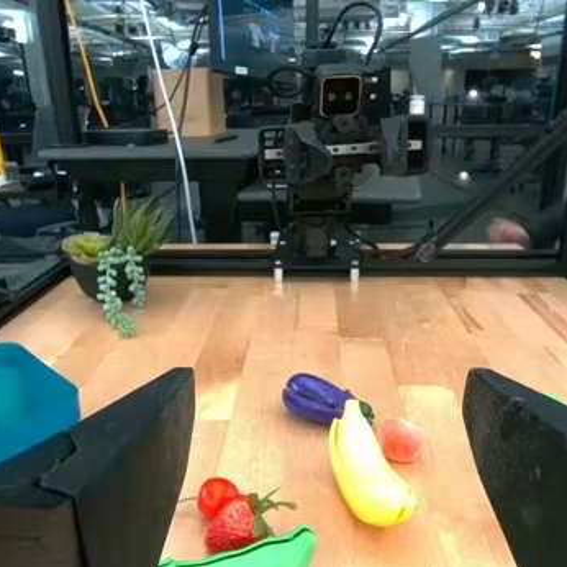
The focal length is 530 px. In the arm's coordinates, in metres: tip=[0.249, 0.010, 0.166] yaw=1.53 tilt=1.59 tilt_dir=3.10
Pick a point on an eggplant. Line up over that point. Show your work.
Eggplant: at (315, 400)
Where the gripper would land: below the picture
Error right in the picture ~ 0.011 m
Error up in the picture ~ 0.261 m
Picture right, in the arm's axes = (cos(yaw), sin(yaw)) = (cos(1.53), sin(1.53)) = (0.041, 0.999)
Picture up, in the arm's axes = (-sin(yaw), cos(yaw)) = (-0.999, 0.041)
Move = error right * picture right + error up * picture up = 0.011 * (0.041, 0.999) + 0.261 * (-0.999, 0.041) = (-0.260, 0.022) m
Goal = tip + move = (0.249, 0.010) + (-0.260, 0.022) = (-0.011, 0.032) m
Distance to move = sqrt((-0.260)**2 + 0.022**2) = 0.261 m
Lined up already (within 0.02 m)? 0.261 >= 0.02, so no
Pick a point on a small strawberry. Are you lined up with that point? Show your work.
Small strawberry: at (238, 526)
Where the gripper would land: below the picture
Error right in the picture ~ -0.036 m
Error up in the picture ~ 0.132 m
Picture right, in the arm's axes = (cos(yaw), sin(yaw)) = (cos(1.53), sin(1.53)) = (0.041, 0.999)
Picture up, in the arm's axes = (-sin(yaw), cos(yaw)) = (-0.999, 0.041)
Move = error right * picture right + error up * picture up = -0.036 * (0.041, 0.999) + 0.132 * (-0.999, 0.041) = (-0.133, -0.031) m
Goal = tip + move = (0.249, 0.010) + (-0.133, -0.031) = (0.116, -0.021) m
Distance to move = sqrt((-0.133)**2 + (-0.031)**2) = 0.137 m
Lined up (within 0.02 m)? 0.137 >= 0.02, so no
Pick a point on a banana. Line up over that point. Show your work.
Banana: at (376, 492)
Where the gripper would land: below the picture
Error right in the picture ~ 0.039 m
Error up in the picture ~ 0.148 m
Picture right, in the arm's axes = (cos(yaw), sin(yaw)) = (cos(1.53), sin(1.53)) = (0.041, 0.999)
Picture up, in the arm's axes = (-sin(yaw), cos(yaw)) = (-0.999, 0.041)
Move = error right * picture right + error up * picture up = 0.039 * (0.041, 0.999) + 0.148 * (-0.999, 0.041) = (-0.146, 0.045) m
Goal = tip + move = (0.249, 0.010) + (-0.146, 0.045) = (0.103, 0.055) m
Distance to move = sqrt((-0.146)**2 + 0.045**2) = 0.153 m
Lined up already (within 0.02 m)? 0.153 >= 0.02, so no
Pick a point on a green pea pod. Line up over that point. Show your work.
Green pea pod: at (267, 566)
Where the gripper would land: below the picture
Error right in the picture ~ -0.019 m
Error up in the picture ~ 0.101 m
Picture right, in the arm's axes = (cos(yaw), sin(yaw)) = (cos(1.53), sin(1.53)) = (0.041, 0.999)
Picture up, in the arm's axes = (-sin(yaw), cos(yaw)) = (-0.999, 0.041)
Move = error right * picture right + error up * picture up = -0.019 * (0.041, 0.999) + 0.101 * (-0.999, 0.041) = (-0.102, -0.015) m
Goal = tip + move = (0.249, 0.010) + (-0.102, -0.015) = (0.147, -0.005) m
Distance to move = sqrt((-0.102)**2 + (-0.015)**2) = 0.103 m
Lined up already (within 0.02 m)? 0.103 >= 0.02, so no
